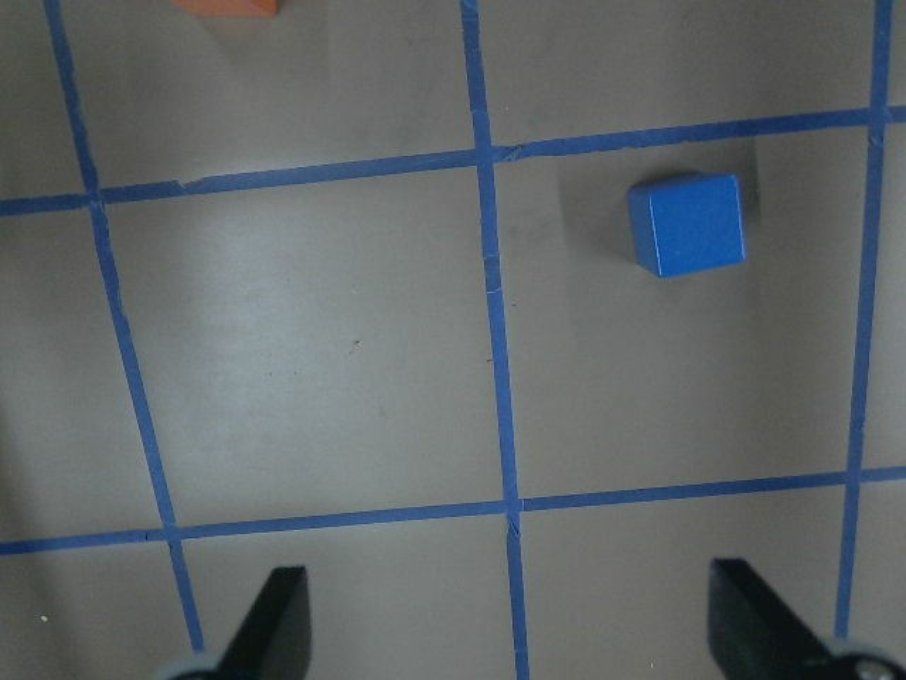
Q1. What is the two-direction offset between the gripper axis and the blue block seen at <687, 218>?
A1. 11.4 cm right, 10.1 cm up

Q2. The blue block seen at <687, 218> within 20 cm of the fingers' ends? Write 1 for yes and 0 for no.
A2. 0

